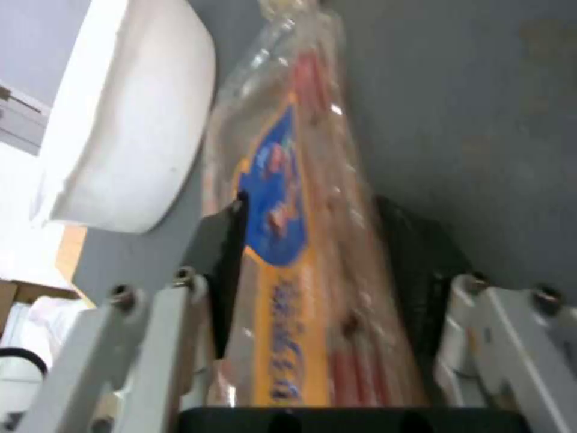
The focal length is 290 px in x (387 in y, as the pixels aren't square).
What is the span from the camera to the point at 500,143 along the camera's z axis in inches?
4.58

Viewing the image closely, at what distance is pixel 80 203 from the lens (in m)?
0.22

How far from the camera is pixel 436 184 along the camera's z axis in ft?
0.42

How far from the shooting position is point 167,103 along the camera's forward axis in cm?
23.0

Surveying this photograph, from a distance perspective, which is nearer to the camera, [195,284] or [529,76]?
[195,284]

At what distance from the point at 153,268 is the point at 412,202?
0.801 ft

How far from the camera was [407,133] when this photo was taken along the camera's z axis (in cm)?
14.3

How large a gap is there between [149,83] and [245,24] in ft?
0.32

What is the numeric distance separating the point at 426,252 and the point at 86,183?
227 mm

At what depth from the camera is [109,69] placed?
0.19m

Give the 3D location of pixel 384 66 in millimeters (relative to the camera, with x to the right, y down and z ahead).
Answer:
(51, -62, 159)

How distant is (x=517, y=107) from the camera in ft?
0.38

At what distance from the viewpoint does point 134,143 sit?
0.721ft

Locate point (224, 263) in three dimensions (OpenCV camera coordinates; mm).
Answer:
(-22, 11, 96)

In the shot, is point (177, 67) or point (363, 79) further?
point (177, 67)

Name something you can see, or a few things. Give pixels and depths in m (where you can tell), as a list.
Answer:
- bowl [133,119]: 0.212 m
- tray [300,198]

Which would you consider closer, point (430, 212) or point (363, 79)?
point (430, 212)

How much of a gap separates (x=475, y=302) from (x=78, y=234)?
22.09 inches
